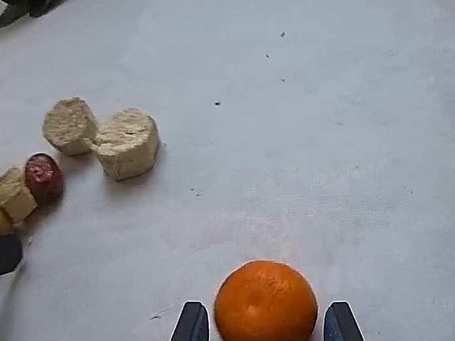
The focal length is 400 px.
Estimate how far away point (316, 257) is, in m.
0.141
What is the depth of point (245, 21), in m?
0.218
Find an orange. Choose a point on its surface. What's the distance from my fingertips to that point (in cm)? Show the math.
Where the fingertips would meet: pixel (262, 323), depth ≈ 12.9 cm
Orange: pixel (266, 321), depth ≈ 10.9 cm
Ahead = object depth - fingertip depth = 10.9 - 12.9 = -2.0 cm
Right of the fingertips ≈ 0.1 cm
Down from the fingertips ≈ -0.6 cm
Distance = sqrt(ahead^2 + right^2 + down^2) = sqrt((-2.0)^2 + 0.1^2 + (-0.6)^2) = 2.1 cm
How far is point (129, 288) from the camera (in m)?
0.150
